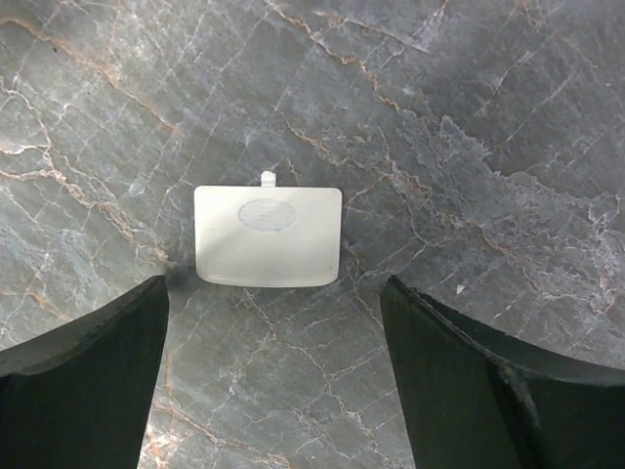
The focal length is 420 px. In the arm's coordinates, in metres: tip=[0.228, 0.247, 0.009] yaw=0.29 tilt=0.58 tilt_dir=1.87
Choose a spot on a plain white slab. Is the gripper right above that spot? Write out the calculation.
Plain white slab: at (268, 229)
Where the gripper would land: (274, 280)
Offset right in the picture: about -0.002 m
Offset up in the picture: about 0.020 m
Picture right, in the arm's axes = (cos(yaw), sin(yaw)) = (cos(0.29), sin(0.29)) = (0.958, 0.286)
Picture up, in the arm's axes = (-sin(yaw), cos(yaw)) = (-0.286, 0.958)
Move = offset right * picture right + offset up * picture up = -0.002 * (0.958, 0.286) + 0.020 * (-0.286, 0.958) = (-0.008, 0.019) m
Goal = tip + move = (0.228, 0.247) + (-0.008, 0.019) = (0.220, 0.266) m
Length of the move = sqrt((-0.008)^2 + 0.019^2) = 0.021 m
Lined up (within 0.02 m)? 0.021 >= 0.02, so no
